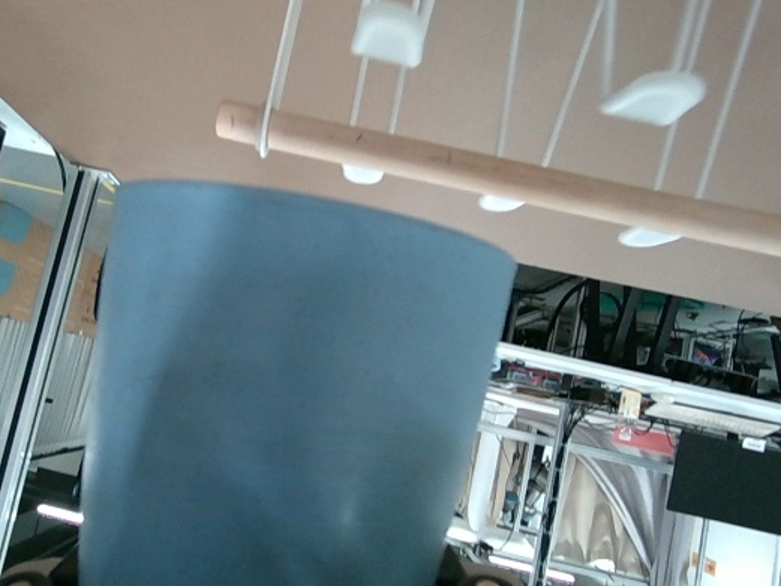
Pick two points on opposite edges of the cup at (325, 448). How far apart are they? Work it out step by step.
Actual size ≈ 6.6 cm
Opposite edges: (88, 420), (465, 465)
Apparent size = √((465 - 88)² + (465 - 420)²) = 380 px
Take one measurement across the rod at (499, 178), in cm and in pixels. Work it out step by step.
Actual size ≈ 1.3 cm
Opposite edges: (496, 196), (503, 160)
Apparent size = √((503 - 496)² + (196 - 160)²) = 37 px
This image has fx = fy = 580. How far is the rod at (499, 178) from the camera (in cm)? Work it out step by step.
Depth = focal length · actual size / apparent size = 580 · 1.3 / 37 = 20.4 cm
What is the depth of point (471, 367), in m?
0.097
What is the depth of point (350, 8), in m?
0.397
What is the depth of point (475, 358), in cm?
9.7
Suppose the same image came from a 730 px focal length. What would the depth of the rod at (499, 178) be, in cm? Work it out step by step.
Depth = focal length · actual size / apparent size = 730 · 1.3 / 37 = 25.6 cm
